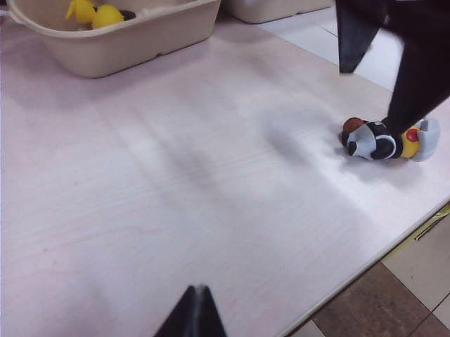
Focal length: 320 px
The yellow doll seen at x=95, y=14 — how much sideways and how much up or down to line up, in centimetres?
left by 11.4 and up by 6.2
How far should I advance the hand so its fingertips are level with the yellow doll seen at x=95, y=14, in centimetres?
25.1
